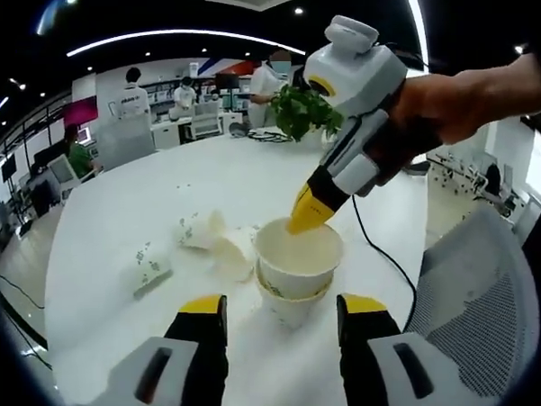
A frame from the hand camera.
From the camera, how far is the big round white table located at column 258, row 190 in cm? Roughly is fine. Number only.
Answer: 51
distance from camera to the point at column 404, row 193 in cm? Roughly is fine. Number only.
Answer: 51
Checking: how far is the big round white table located at column 258, row 190 from the point at column 208, row 168 in cm? Roughly is fine. Number only.
Answer: 25
camera to the point at column 208, row 168 longer than camera to the point at column 146, row 318? Answer yes or no.
Answer: Yes.
how about the point at column 392, row 65, is it farther than 4.4 cm from the camera
Answer yes or no.
Answer: Yes.
